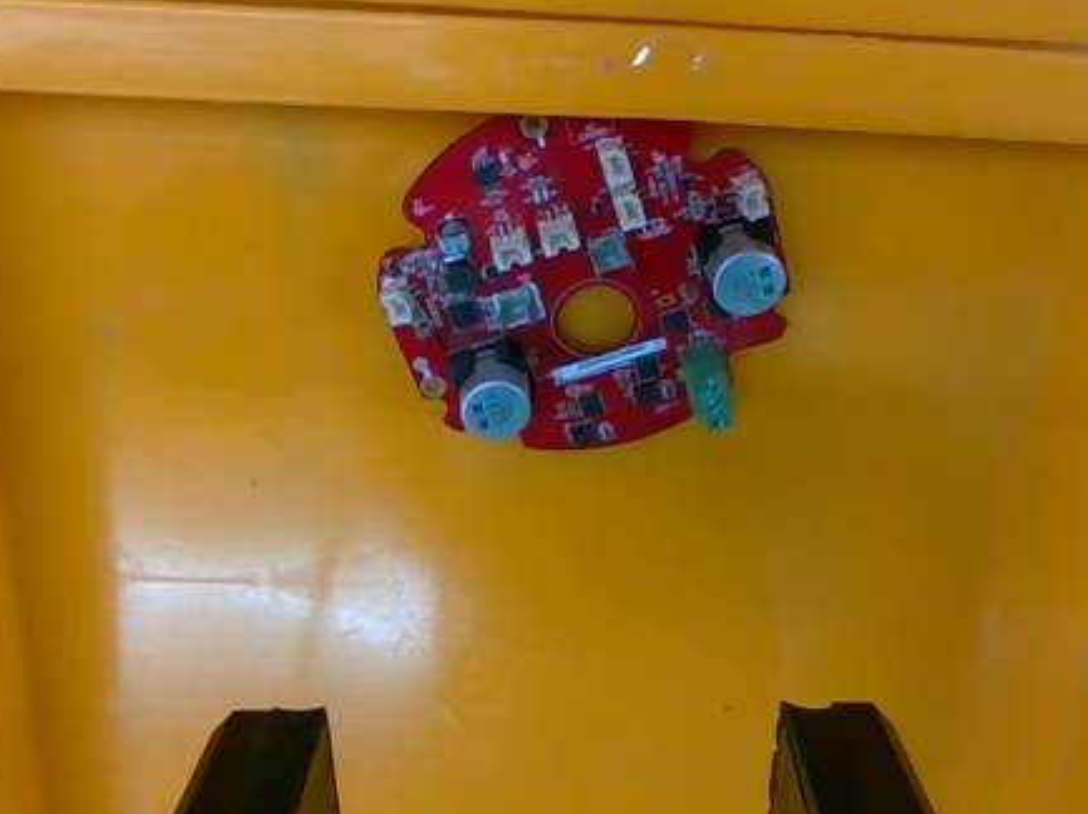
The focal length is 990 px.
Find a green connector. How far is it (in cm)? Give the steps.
Pixel: (704, 373)
Edge pixels: (698, 342), (716, 430)
Apparent size = √((716 - 698)² + (430 - 342)²) = 90 px
Physical size ≈ 2.1 cm
Depth = focal length × physical size / apparent size = 990 × 2.1 / 90 = 23.1 cm
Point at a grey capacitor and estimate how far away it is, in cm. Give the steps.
Pixel: (742, 277)
Edge pixels: (709, 256), (778, 297)
Apparent size = √((778 - 709)² + (297 - 256)²) = 80 px
Physical size ≈ 1.7 cm
Depth = focal length × physical size / apparent size = 990 × 1.7 / 80 = 21.0 cm
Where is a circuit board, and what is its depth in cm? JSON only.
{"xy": [508, 227], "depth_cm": 21.9}
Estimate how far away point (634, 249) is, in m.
0.225
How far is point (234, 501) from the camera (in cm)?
25.3
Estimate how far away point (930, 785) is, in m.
0.298
